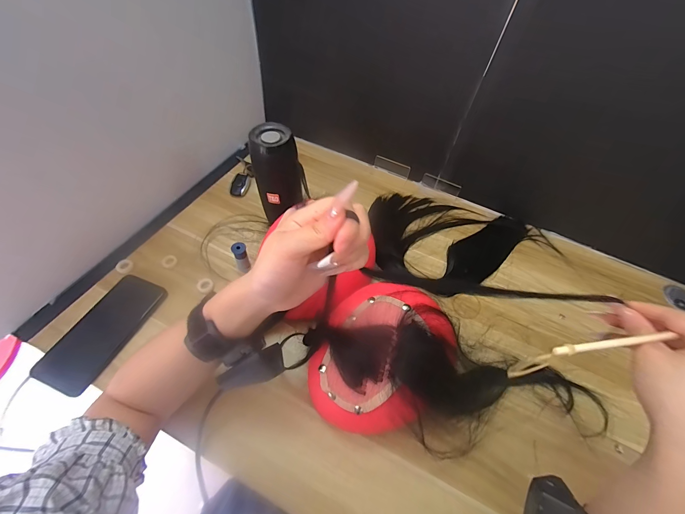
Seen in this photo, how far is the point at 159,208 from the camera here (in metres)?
0.539

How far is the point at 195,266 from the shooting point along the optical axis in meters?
0.491

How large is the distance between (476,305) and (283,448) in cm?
35.6

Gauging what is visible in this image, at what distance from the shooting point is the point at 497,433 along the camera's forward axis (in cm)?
37.1

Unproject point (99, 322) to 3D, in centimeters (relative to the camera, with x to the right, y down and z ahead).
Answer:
(-34.1, 9.3, 41.4)

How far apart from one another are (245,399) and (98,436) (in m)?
0.147

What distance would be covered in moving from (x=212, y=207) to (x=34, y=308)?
28.9 centimetres

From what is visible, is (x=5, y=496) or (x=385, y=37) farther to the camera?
(x=385, y=37)

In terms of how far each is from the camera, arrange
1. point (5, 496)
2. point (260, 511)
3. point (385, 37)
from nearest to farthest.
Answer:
point (5, 496) < point (260, 511) < point (385, 37)

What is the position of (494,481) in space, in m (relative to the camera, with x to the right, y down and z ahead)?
(0.176, 0.259, 0.340)

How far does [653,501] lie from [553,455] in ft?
0.594

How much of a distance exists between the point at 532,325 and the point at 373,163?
1.454 feet

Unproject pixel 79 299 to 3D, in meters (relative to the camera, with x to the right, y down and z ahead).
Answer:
(-0.392, 0.063, 0.439)

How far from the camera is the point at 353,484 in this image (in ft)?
1.206

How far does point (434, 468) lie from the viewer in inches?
13.57

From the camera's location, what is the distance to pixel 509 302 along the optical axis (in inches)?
19.73

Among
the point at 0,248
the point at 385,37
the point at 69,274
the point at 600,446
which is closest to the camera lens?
the point at 0,248

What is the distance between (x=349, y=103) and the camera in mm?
608

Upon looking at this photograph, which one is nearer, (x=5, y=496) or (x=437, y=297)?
(x=5, y=496)

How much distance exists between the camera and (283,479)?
1.215 feet

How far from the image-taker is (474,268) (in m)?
0.521

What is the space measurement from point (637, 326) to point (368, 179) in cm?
49.4

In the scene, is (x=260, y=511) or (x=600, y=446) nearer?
(x=600, y=446)
